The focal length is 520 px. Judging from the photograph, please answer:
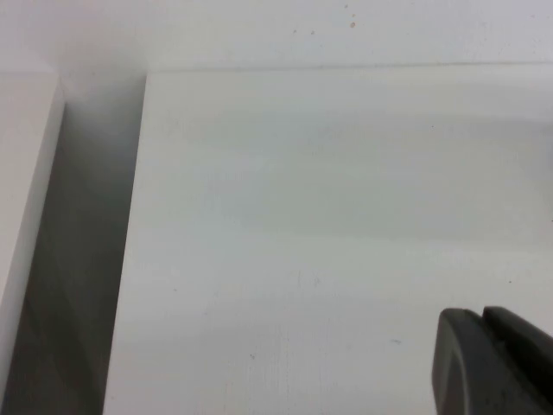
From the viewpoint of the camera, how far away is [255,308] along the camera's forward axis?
12.76 inches

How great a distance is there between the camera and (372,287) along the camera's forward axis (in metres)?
0.340

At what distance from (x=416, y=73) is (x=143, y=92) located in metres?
0.308

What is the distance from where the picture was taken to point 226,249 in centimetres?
36.3

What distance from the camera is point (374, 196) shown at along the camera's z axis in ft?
1.361

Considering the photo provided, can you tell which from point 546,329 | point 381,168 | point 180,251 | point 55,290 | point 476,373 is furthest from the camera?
point 55,290

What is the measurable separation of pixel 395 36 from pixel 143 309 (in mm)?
424

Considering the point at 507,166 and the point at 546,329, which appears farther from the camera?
the point at 507,166

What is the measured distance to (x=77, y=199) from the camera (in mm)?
680

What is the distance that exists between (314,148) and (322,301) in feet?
0.585

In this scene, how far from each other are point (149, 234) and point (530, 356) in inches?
12.28

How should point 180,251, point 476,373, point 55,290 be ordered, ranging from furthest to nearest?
1. point 55,290
2. point 180,251
3. point 476,373

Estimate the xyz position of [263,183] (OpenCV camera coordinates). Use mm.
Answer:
(-8, -25, 423)

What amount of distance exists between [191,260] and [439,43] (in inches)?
16.07

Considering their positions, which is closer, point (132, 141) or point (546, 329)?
point (546, 329)

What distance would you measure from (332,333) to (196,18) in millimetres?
379

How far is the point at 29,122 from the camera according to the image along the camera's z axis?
1.631 feet

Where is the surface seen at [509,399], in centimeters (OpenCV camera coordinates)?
(3.4, 2.6, 7.5)

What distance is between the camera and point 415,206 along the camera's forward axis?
406 mm

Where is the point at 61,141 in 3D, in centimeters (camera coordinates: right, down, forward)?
(-25.1, -8.7, 62.4)

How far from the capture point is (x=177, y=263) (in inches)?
13.82

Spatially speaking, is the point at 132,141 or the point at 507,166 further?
the point at 132,141

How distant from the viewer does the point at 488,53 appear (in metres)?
0.607
